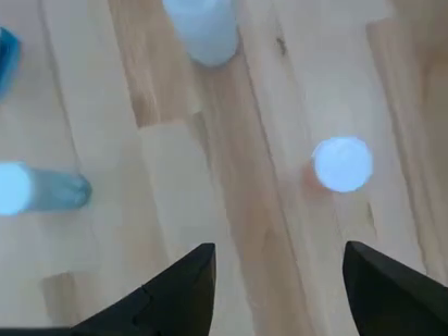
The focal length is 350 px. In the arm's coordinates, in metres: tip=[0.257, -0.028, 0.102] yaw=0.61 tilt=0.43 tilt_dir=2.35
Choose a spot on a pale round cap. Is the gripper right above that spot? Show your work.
Pale round cap: pixel (344, 166)
Where the gripper would land: (280, 241)
Error right in the picture ≈ 0.028 m
Error up in the picture ≈ 0.037 m
Picture right, in the arm's axes = (cos(yaw), sin(yaw)) = (cos(0.61), sin(0.61)) = (0.820, 0.573)
Picture up, in the arm's axes = (-sin(yaw), cos(yaw)) = (-0.573, 0.820)
Move = error right * picture right + error up * picture up = 0.028 * (0.820, 0.573) + 0.037 * (-0.573, 0.820) = (0.002, 0.046) m
New position = tip + move = (0.257, -0.028) + (0.002, 0.046) = (0.259, 0.018) m
Length of the move = sqrt(0.002^2 + 0.046^2) = 0.046 m
Lined up (within 0.02 m)? 0.046 >= 0.02, so no
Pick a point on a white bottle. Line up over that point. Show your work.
White bottle: pixel (203, 17)
Where the gripper would land: (280, 241)
Error right in the picture ≈ -0.037 m
Error up in the picture ≈ 0.110 m
Picture right, in the arm's axes = (cos(yaw), sin(yaw)) = (cos(0.61), sin(0.61)) = (0.820, 0.573)
Picture up, in the arm's axes = (-sin(yaw), cos(yaw)) = (-0.573, 0.820)
Move = error right * picture right + error up * picture up = -0.037 * (0.820, 0.573) + 0.110 * (-0.573, 0.820) = (-0.093, 0.069) m
New position = tip + move = (0.257, -0.028) + (-0.093, 0.069) = (0.164, 0.041) m
Length of the move = sqrt((-0.093)^2 + 0.069^2) = 0.116 m
Lined up to begin with (within 0.02 m)? 0.116 >= 0.02, so no
